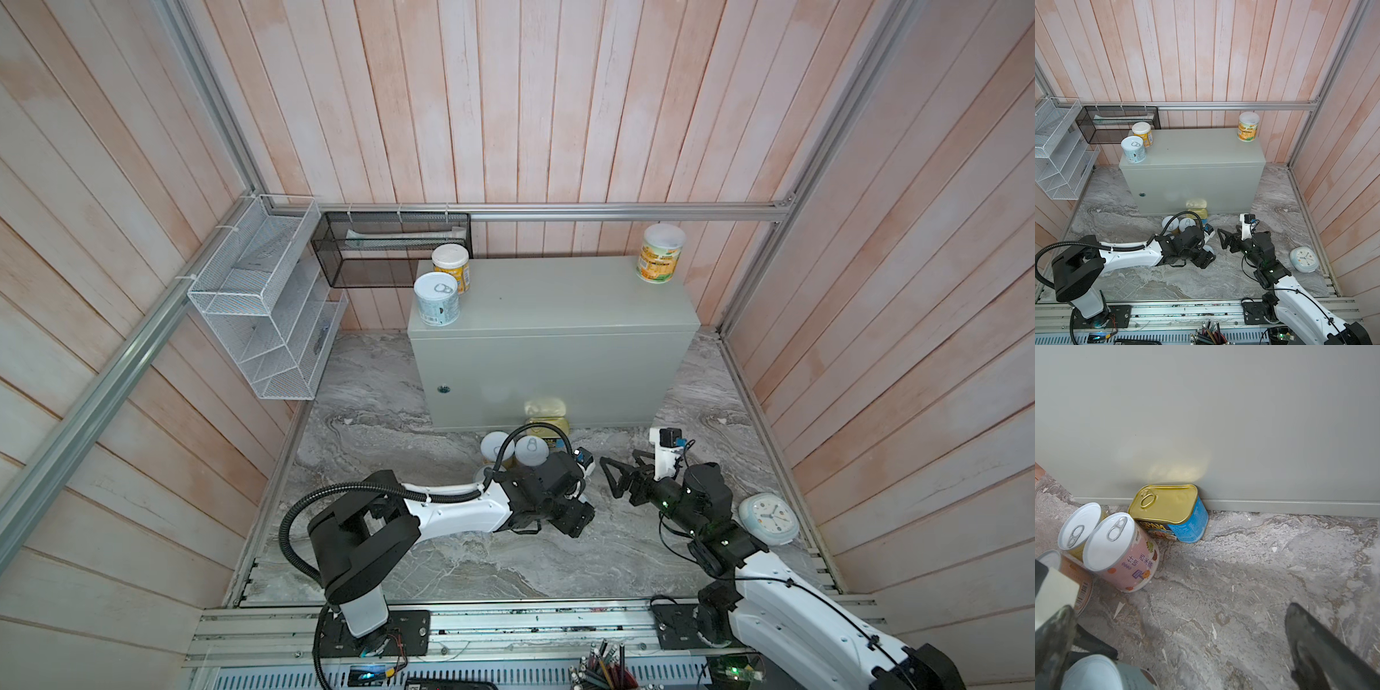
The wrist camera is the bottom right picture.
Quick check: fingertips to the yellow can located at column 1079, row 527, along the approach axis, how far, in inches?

7.7 inches

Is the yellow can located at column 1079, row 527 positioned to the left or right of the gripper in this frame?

left

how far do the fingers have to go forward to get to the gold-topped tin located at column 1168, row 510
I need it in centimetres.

16.5 centimetres

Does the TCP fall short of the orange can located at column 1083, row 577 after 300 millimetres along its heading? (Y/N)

N

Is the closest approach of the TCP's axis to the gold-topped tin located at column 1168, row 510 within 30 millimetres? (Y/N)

N

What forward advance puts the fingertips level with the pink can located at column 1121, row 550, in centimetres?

12.6 centimetres

